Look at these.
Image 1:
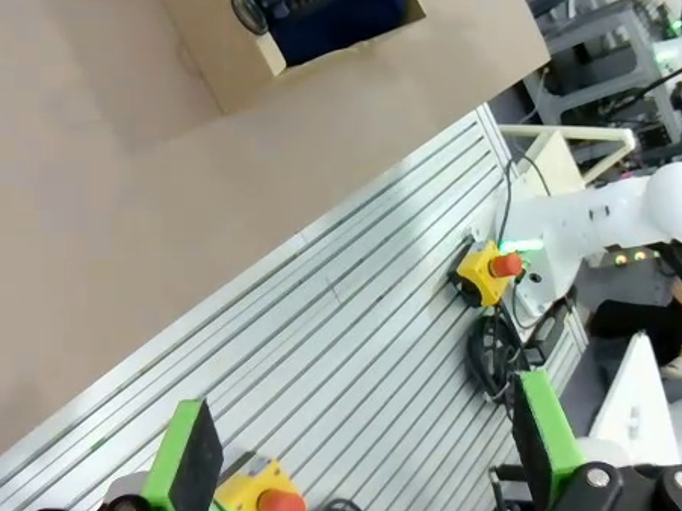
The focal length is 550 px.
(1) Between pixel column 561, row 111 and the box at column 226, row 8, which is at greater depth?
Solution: pixel column 561, row 111
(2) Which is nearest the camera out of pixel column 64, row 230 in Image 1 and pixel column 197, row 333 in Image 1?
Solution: pixel column 64, row 230 in Image 1
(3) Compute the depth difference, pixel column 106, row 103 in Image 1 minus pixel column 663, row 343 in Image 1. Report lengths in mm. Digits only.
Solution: -1874
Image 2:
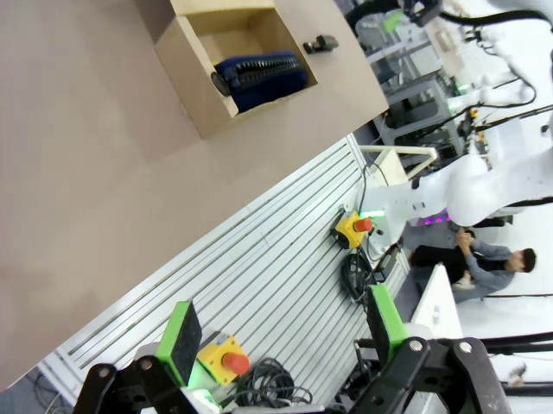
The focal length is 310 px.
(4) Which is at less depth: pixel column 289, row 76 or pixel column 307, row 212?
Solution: pixel column 289, row 76
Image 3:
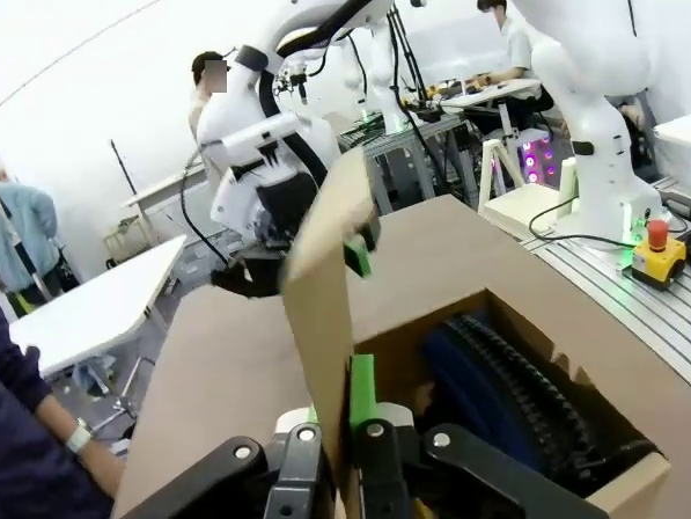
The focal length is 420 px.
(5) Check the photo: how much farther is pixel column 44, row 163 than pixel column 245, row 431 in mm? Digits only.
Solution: 2846
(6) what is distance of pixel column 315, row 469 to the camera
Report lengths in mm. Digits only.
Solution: 96
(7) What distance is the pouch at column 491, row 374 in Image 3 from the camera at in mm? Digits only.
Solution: 268
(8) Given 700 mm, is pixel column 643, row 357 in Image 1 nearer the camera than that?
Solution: no
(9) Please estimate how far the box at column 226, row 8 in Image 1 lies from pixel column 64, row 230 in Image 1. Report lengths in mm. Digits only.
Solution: 215
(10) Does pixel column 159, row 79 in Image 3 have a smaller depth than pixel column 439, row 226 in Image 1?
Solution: no
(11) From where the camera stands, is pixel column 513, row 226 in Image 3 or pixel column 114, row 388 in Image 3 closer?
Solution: pixel column 513, row 226 in Image 3
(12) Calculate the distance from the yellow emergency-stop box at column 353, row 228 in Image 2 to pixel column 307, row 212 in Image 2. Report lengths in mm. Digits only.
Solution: 137
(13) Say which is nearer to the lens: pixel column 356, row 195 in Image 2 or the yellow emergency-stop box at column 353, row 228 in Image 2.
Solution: yellow emergency-stop box at column 353, row 228 in Image 2
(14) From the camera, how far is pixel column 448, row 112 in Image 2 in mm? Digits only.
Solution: 2019
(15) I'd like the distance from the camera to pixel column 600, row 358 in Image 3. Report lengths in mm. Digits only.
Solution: 348
